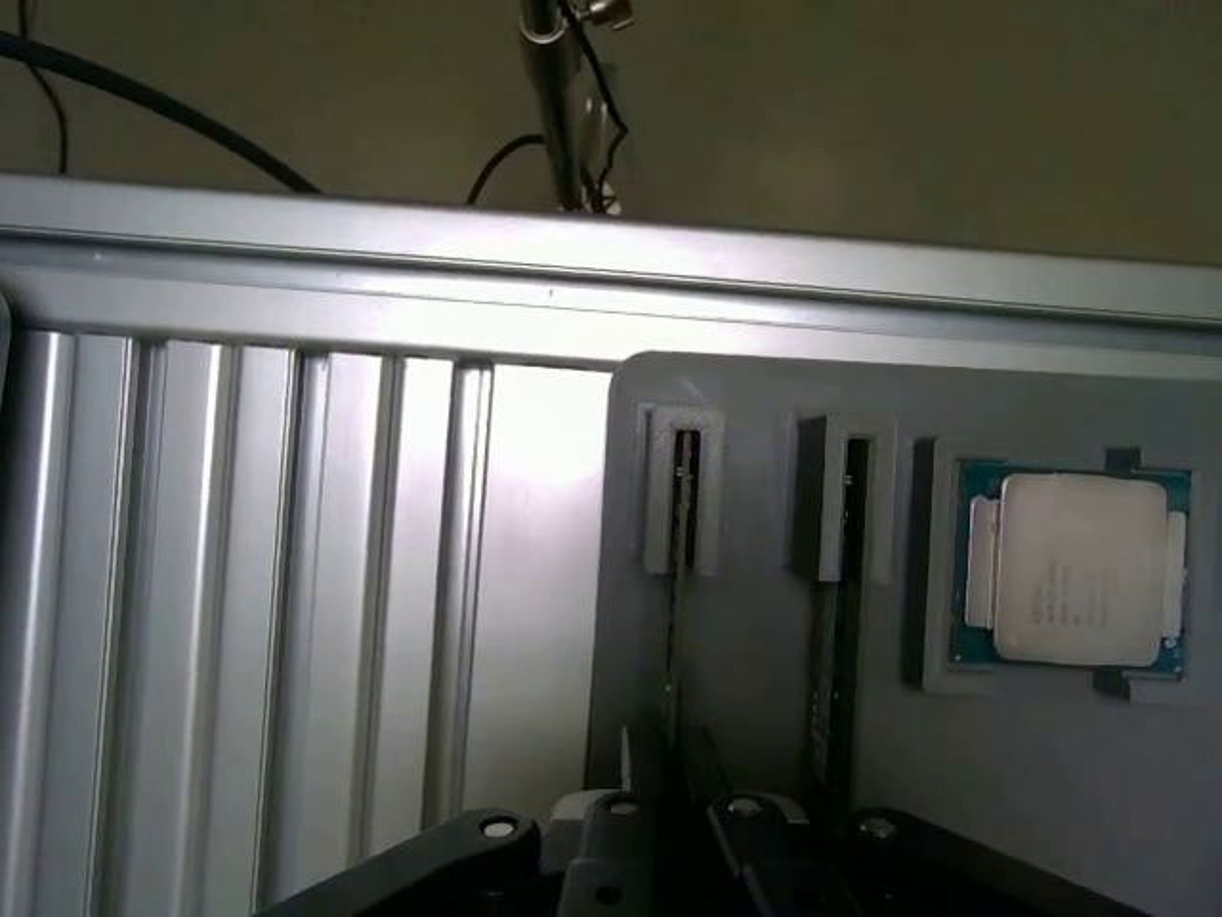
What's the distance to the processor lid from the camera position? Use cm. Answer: Approximately 16.5 cm
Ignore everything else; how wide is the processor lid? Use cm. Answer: Approximately 3.9 cm
